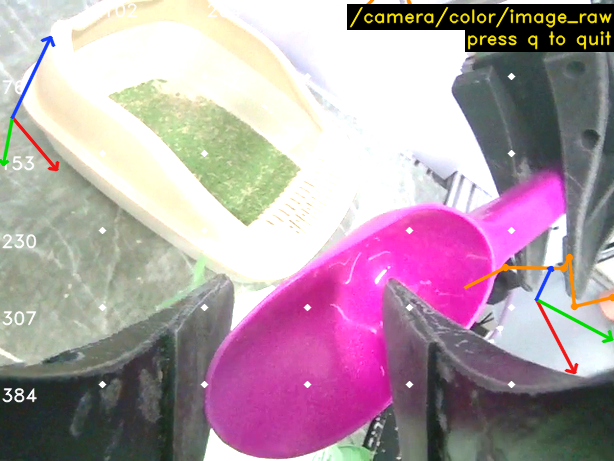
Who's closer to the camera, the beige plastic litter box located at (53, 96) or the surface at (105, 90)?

The beige plastic litter box located at (53, 96)

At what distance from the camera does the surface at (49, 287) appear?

Approx. 424 mm

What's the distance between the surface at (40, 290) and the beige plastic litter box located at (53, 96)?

Approx. 189 mm

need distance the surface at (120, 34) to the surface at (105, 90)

Approx. 74 mm

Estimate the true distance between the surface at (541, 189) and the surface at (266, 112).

Approx. 488 mm

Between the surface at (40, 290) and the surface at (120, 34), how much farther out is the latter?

Approx. 100 mm

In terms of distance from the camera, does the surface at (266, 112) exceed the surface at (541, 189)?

Yes

